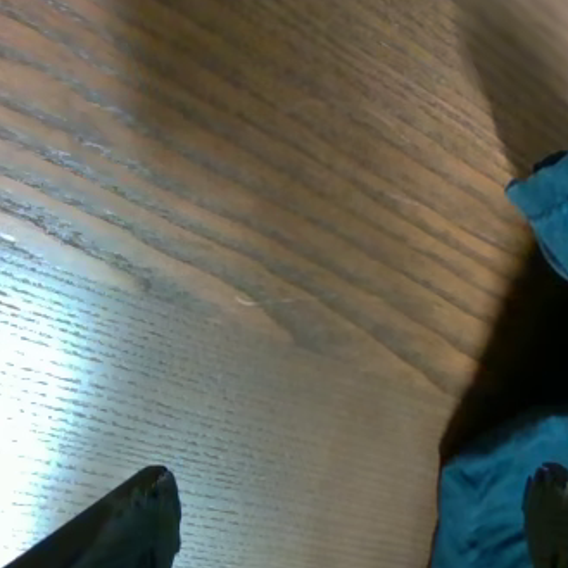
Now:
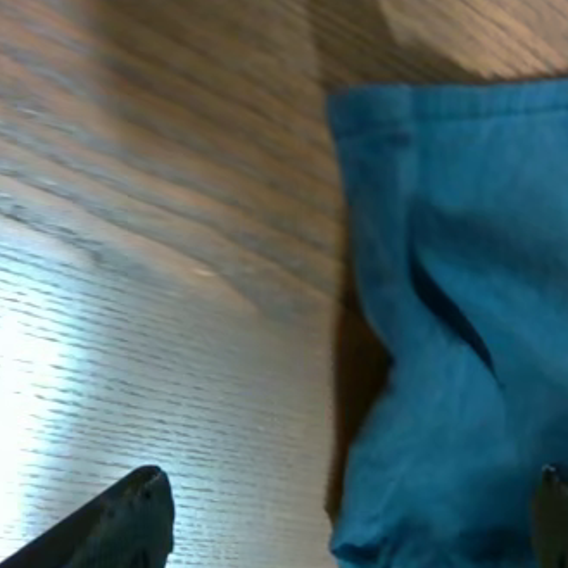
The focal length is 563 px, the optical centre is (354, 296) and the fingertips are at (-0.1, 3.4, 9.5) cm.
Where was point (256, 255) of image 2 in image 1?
[295, 287]
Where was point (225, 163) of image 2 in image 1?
[271, 198]
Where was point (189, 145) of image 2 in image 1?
[239, 181]
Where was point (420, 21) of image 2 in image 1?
[458, 71]
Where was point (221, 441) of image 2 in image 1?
[249, 464]
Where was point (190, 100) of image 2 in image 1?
[243, 139]
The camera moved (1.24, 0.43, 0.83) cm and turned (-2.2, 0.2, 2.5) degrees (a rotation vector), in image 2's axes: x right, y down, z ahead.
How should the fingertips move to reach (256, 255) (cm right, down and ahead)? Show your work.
Same point in image 1: (295, 287)
Lens distortion: small
With the camera's turn undone = (295, 287) rotated by (2.2, -0.2, -2.5) degrees = (292, 268)
Parallax in x = 292 - 256 = 36 px
Pixels from centre = 292 - 354 = -62 px
Depth = (focal length * move right - pixels from centre * move ahead) / parallax = (563 * 1.24 - (-62) * 0.83) / 36 = (698.12 - (-51.46)) / 36 = 749.58 / 36 = 20.8 cm
Right of the camera = (x - centre x) * depth / focal length = (256 - 354) * 20.8 / 563 = -3.6 cm
Down from the camera = (y - centre y) * depth / focal length = (255 - 296) * 20.8 / 563 = -1.5 cm
From the fingertips = (right, down, depth) - fingertips = (-3.6, -1.5, 20.8) - (-0.1, 3.4, 9.5) = (-3.5, -4.9, 11.3) cm
Would closing now pinch that exact spot? no
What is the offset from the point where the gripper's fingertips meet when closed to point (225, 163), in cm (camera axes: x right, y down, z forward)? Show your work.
Same point in image 1: (271, 198)
Lens distortion: small
With the camera's turn undone = (271, 198) rotated by (2.2, -0.2, -2.5) degrees = (264, 179)
Parallax in x = 264 - 225 = 39 px
Pixels from centre = 264 - 354 = -90 px
Depth = (focal length * move right - pixels from centre * move ahead) / parallax = (563 * 1.24 - (-90) * 0.83) / 39 = (698.12 - (-74.7)) / 39 = 772.82 / 39 = 19.8 cm
Right of the camera = (x - centre x) * depth / focal length = (225 - 354) * 19.8 / 563 = -4.5 cm
Down from the camera = (y - centre y) * depth / focal length = (163 - 296) * 19.8 / 563 = -4.7 cm
From the fingertips = (right, down, depth) - fingertips = (-4.5, -4.7, 19.8) - (-0.1, 3.4, 9.5) = (-4.4, -8.1, 10.3) cm
Would closing now pinch that exact spot? no
